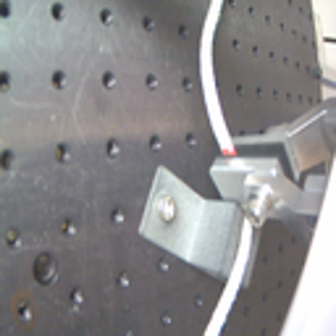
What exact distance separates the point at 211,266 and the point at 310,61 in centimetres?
21.2

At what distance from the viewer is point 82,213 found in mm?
120

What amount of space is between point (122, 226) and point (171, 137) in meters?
0.045

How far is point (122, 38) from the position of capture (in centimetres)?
13.1

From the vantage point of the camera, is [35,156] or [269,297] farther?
[269,297]

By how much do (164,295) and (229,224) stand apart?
46 millimetres

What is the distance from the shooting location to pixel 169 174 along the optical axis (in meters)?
0.144

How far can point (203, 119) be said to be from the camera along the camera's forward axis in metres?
0.163

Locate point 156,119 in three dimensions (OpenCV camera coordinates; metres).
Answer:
(-0.005, -0.020, 0.143)

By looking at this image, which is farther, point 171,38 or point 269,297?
point 269,297

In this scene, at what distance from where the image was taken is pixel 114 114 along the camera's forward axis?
0.423 ft

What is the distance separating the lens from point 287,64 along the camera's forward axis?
226 mm

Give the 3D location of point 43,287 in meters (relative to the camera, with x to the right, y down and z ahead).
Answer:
(-0.053, 0.038, 0.109)

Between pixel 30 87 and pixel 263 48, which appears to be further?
pixel 263 48

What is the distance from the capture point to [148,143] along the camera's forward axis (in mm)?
140

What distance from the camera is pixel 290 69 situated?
0.748 feet

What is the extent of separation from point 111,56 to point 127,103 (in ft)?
0.062
